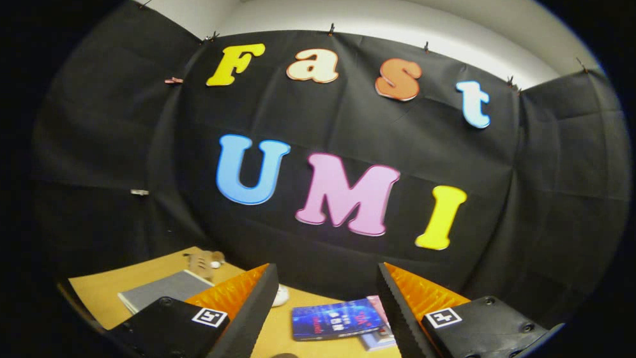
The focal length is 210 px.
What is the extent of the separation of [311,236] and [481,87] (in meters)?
1.132

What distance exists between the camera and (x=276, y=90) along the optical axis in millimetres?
836

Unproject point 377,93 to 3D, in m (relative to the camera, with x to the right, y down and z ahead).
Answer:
(0.240, -0.408, 0.776)

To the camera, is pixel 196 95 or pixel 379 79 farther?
pixel 196 95

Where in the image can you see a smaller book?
[381,342]

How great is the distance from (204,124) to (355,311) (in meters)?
1.101

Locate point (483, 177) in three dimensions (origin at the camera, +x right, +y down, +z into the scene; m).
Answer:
(0.707, -0.014, 0.700)

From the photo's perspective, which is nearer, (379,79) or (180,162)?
(379,79)

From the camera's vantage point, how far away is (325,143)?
79.6cm

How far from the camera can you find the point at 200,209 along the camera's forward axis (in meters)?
0.886

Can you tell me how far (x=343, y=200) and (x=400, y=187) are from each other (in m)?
0.223

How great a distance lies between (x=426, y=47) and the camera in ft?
2.545

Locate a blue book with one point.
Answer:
[334, 319]

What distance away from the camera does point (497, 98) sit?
2.223 ft

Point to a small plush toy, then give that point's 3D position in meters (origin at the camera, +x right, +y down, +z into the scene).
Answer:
(204, 260), at (-0.462, 0.369, 0.693)

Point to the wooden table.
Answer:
[327,353]

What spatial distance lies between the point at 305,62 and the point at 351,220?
82.5 centimetres

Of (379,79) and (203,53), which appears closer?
(379,79)

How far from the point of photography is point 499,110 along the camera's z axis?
67.8cm

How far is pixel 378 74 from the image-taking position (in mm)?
776

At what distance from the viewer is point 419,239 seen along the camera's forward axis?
29.28 inches
